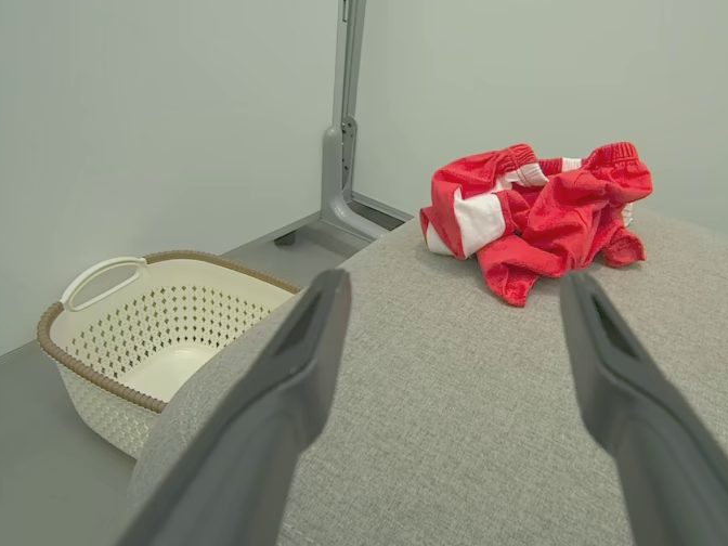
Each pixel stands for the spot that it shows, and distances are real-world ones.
**Determine the distance from point (226,181) to point (623,420).**
84.0 cm

**Determine the distance from point (699,494) to point (309,386).**
5.4 cm

**Determine the distance from point (9,210) to point (68,497).**
31.4 cm

**Could you check which is nearer to the camera, point (226,181) or point (68,497)?**
Point (68,497)

**How far is point (100,179) from where the picture was taken?**
68.9 cm

**distance camera point (309,386)**
8.2 cm

**what's the gap in depth from point (623,420) to point (9,210)**
54.7 cm

**please estimate depth for point (699,494)**
5.8 cm

